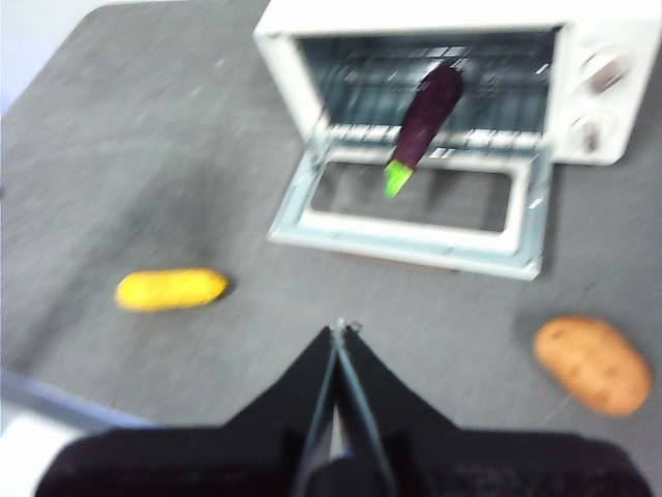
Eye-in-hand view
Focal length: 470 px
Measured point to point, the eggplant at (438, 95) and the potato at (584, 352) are 11 inches apart.
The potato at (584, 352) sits 15 inches from the camera.
